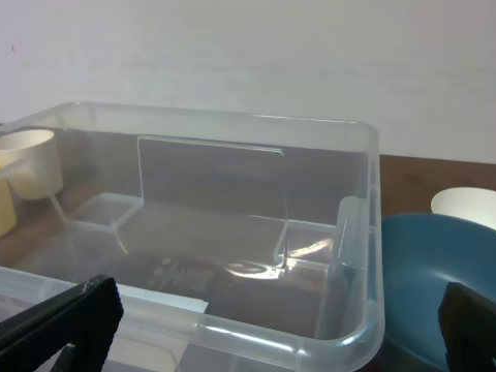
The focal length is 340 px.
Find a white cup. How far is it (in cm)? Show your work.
Position in the image: (28, 145)
Endpoints: (19, 131), (32, 198)
Size in the image = √((32 − 19)² + (198 − 131)²) = 68 px
Actual size ≈ 7.6 cm
Distance = focal length × actual size ÷ size in the image = 340 × 7.6 ÷ 68 = 38.0 cm
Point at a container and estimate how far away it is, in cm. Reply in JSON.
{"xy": [212, 206], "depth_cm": 43.5}
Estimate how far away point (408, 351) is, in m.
0.208
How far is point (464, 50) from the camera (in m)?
0.479
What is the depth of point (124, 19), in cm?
58.5
